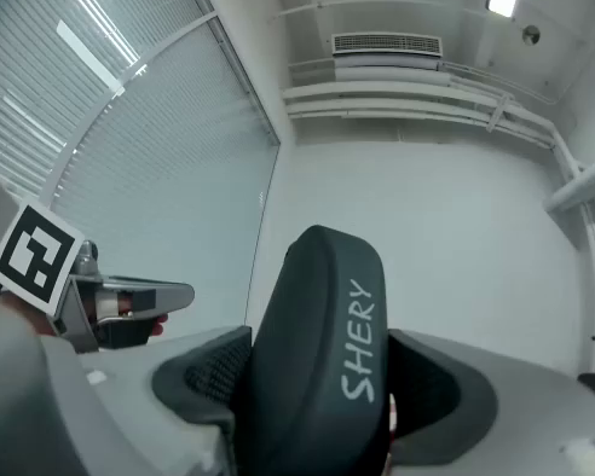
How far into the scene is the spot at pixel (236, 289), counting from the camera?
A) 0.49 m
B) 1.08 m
B)
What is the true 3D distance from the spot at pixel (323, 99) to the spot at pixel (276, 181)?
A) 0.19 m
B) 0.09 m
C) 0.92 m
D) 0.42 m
C)
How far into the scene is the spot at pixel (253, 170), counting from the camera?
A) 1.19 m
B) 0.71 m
A)
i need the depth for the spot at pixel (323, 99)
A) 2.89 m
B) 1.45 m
B)
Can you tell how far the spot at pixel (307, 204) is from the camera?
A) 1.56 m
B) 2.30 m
A)
